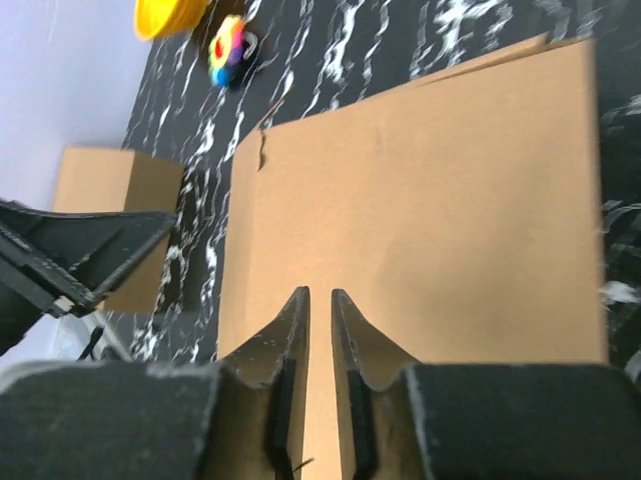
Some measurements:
The nearer to the camera, of the spot at pixel column 482, row 247 and the spot at pixel column 589, row 237, is the spot at pixel column 589, row 237.
The distance from the camera to the spot at pixel column 78, row 306 is 257 millimetres.
The spot at pixel column 181, row 229 sits 458 millimetres from the camera.
Going straight from the spot at pixel column 210, row 281 to the spot at pixel column 527, row 152 covers 327 millimetres.
